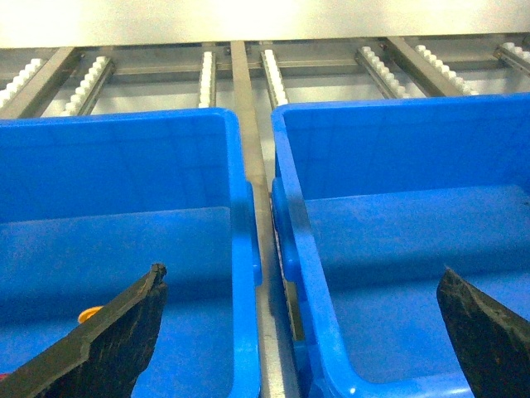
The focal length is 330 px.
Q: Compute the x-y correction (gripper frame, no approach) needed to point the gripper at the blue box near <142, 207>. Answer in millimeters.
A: Left: 204 millimeters, then down: 178 millimeters
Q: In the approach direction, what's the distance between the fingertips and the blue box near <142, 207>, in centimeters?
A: ~34.0 centimeters
